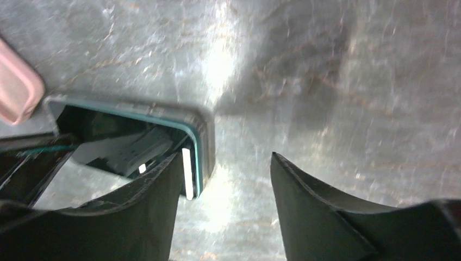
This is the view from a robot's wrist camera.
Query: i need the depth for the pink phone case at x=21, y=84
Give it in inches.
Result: 8.3 inches
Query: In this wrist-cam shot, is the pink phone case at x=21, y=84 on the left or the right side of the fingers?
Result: Left
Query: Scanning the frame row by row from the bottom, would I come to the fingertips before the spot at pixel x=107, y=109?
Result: Yes
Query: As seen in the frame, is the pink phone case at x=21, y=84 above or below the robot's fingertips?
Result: Above
